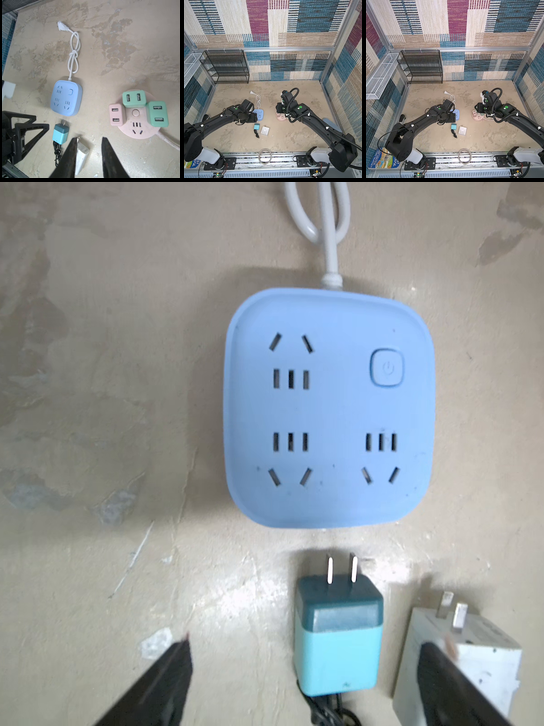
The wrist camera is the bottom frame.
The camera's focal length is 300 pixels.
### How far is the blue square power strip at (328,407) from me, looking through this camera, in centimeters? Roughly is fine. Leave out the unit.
12

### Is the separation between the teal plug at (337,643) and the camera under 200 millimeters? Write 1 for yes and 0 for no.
1

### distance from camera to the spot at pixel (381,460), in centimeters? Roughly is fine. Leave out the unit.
13

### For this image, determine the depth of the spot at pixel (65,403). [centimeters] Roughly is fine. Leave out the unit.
14

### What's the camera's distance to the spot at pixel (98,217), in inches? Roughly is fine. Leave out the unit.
5

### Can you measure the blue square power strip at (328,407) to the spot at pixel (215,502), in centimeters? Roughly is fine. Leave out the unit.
7

